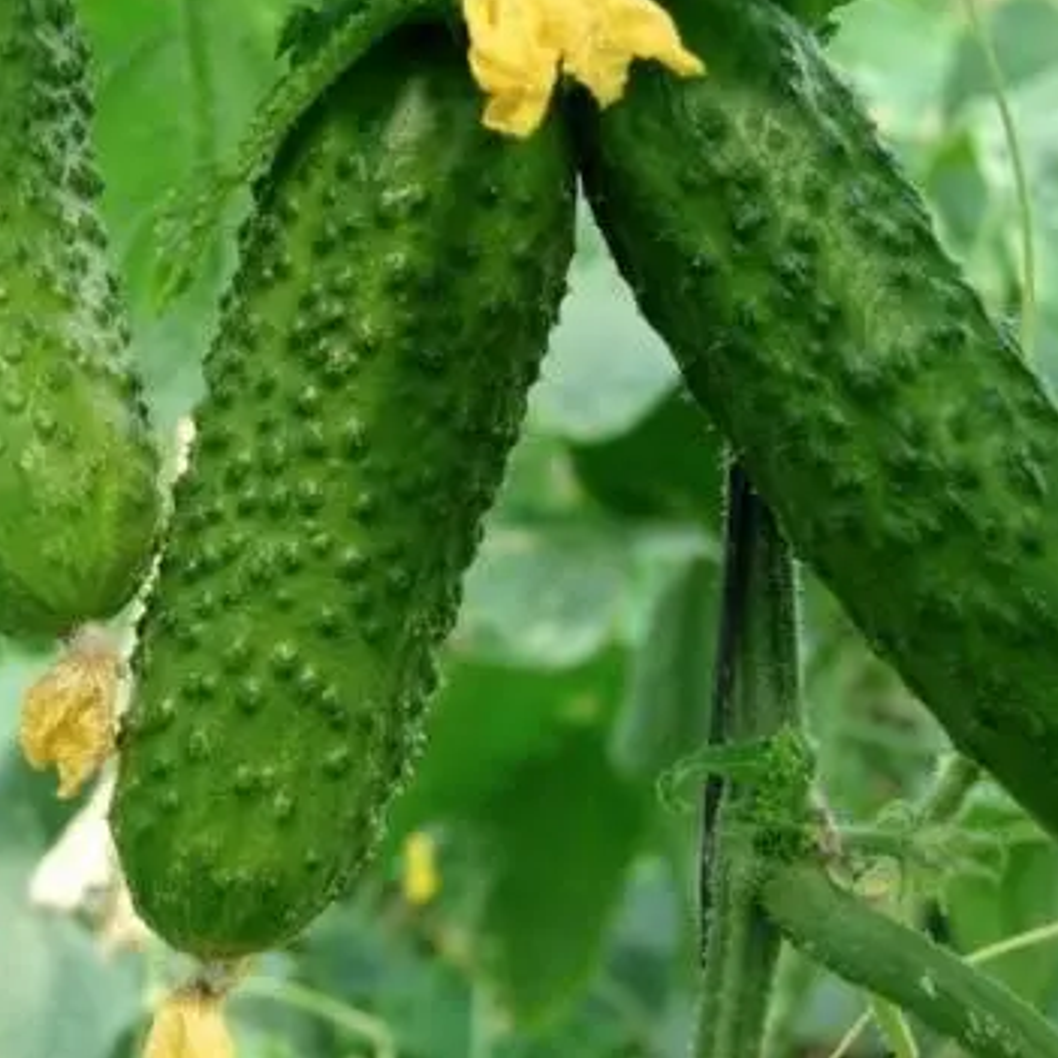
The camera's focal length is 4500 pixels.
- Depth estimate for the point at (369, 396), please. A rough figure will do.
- approx. 50 centimeters
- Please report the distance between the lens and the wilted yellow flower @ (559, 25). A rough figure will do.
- approx. 47 centimeters
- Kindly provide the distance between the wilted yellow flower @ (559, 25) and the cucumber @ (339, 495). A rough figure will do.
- approx. 6 centimeters
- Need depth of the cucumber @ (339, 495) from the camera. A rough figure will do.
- approx. 49 centimeters
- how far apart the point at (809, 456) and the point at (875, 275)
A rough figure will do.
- approx. 2 centimeters
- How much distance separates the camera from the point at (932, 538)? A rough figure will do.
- approx. 49 centimeters
